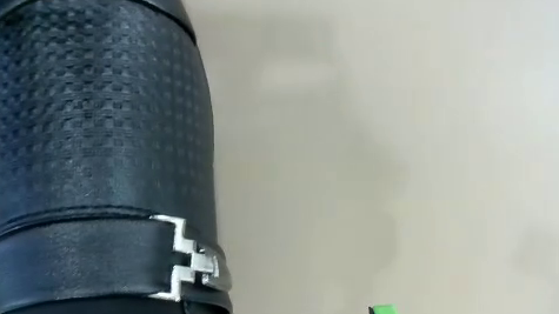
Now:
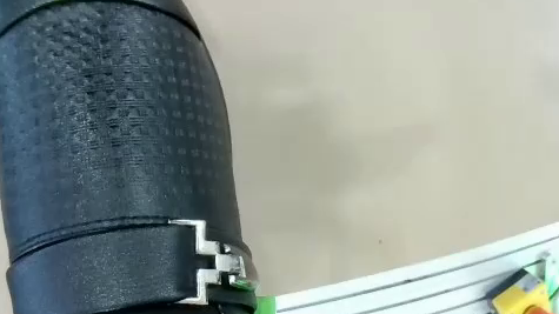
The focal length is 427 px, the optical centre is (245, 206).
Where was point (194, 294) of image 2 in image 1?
moved
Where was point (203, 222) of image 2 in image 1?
moved
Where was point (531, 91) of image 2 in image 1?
[503, 271]
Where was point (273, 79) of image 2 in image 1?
hidden
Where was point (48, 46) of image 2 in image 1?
moved
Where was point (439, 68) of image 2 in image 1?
[362, 242]
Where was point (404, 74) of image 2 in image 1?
[298, 249]
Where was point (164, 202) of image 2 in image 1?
moved
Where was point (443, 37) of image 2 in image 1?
[382, 191]
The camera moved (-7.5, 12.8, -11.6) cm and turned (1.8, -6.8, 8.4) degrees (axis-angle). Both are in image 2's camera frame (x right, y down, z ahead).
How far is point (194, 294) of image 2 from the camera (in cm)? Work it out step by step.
Same point in image 1: it moved, so can't triangulate
Estimated depth ≈ 11.4 cm
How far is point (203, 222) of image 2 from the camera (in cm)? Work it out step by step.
Same point in image 1: it moved, so can't triangulate
Estimated depth ≈ 12.3 cm
